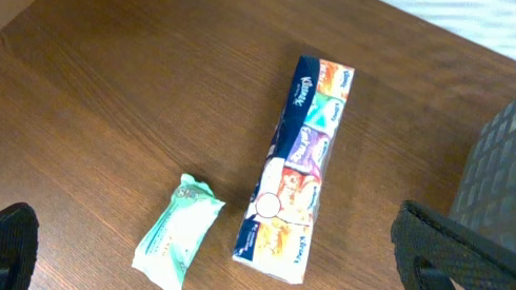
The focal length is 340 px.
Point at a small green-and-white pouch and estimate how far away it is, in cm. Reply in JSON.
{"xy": [177, 233], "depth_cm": 37.0}
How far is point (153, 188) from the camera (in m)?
0.435
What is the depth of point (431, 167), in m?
0.442
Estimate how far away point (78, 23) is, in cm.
56.3
